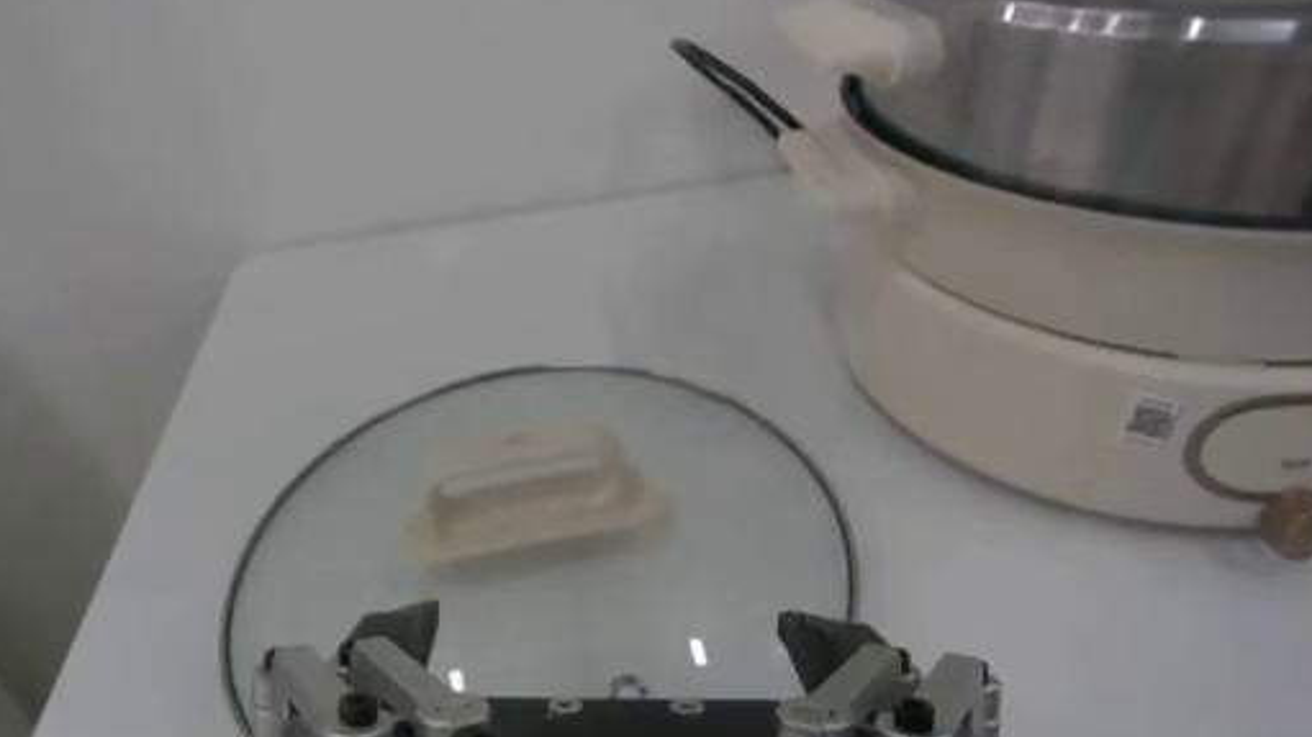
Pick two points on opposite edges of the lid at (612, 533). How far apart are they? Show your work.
Physical size ~ 27.6 cm
Edges: (251, 546), (846, 526)
Size in pixels = sqrt((846 - 251)**2 + (546 - 526)**2) = 595 px
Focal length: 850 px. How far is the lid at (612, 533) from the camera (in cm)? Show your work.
Depth = focal length * physical size / size in pixels = 850 * 27.6 / 595 = 39.4 cm
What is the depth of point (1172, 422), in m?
0.320
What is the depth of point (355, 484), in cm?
43.0
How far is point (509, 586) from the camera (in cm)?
36.3
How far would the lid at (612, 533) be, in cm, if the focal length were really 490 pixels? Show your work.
Depth = focal length * physical size / size in pixels = 490 * 27.6 / 595 = 22.7 cm
